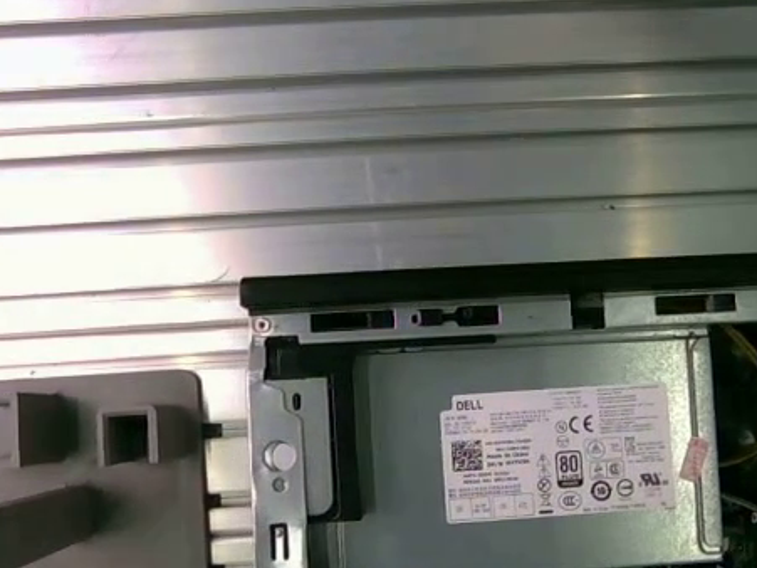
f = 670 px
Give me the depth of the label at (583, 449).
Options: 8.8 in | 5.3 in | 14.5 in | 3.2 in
8.8 in
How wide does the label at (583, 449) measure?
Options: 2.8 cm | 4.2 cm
4.2 cm
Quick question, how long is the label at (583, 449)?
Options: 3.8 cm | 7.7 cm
7.7 cm
